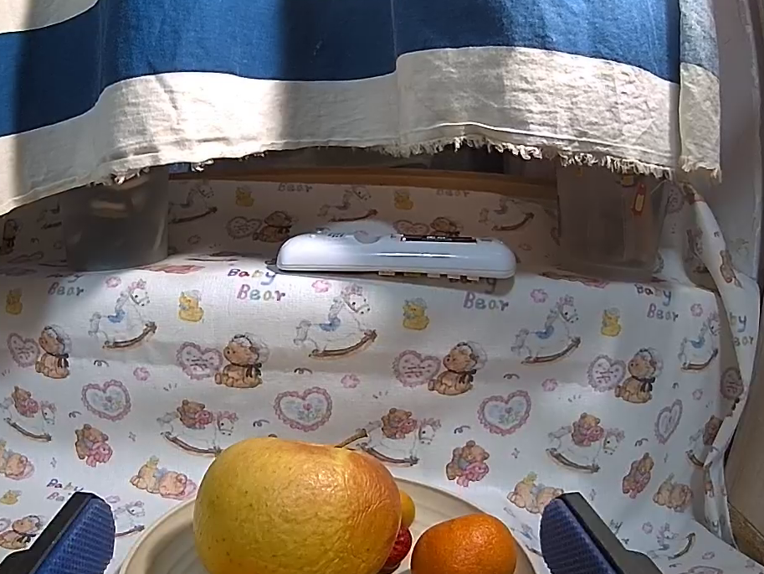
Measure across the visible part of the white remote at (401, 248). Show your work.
Real size ≈ 13.6 cm
Endpoints: (282, 244), (513, 253)
Apparent size = √((513 − 282)² + (253 − 244)²) = 231 px
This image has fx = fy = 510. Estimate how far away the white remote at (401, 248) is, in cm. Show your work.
Distance = focal length × real size / apparent size = 510 × 13.6 / 231 = 30.0 cm
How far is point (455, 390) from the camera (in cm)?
31.6
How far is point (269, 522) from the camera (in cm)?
18.2
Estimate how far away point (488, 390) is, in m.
0.32
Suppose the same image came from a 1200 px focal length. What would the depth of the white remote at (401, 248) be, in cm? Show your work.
Distance = focal length × real size / apparent size = 1200 × 13.6 / 231 = 70.6 cm
